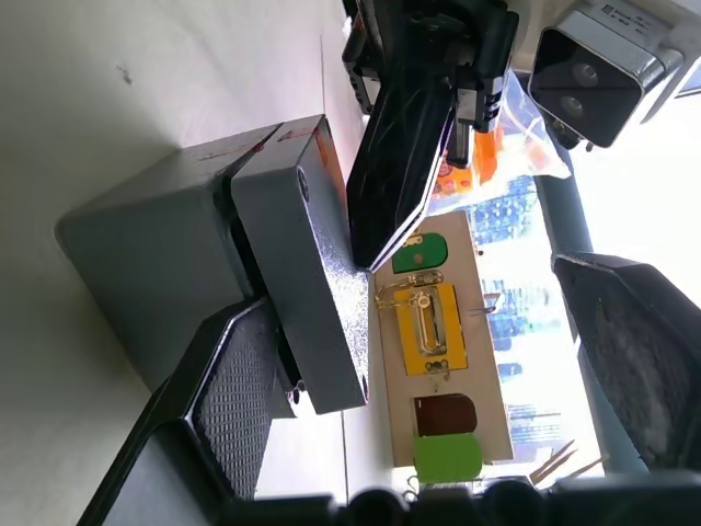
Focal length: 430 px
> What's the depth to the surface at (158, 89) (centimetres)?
That's 14.1cm.
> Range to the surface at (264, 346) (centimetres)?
Roughly 9.1cm.
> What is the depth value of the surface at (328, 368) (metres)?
The camera is 0.107m from the surface at (328, 368).
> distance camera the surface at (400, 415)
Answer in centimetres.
About 46.1cm from the camera.
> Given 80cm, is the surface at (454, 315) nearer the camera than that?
Yes.
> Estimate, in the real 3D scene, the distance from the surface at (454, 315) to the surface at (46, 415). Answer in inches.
Estimated: 16.0in.
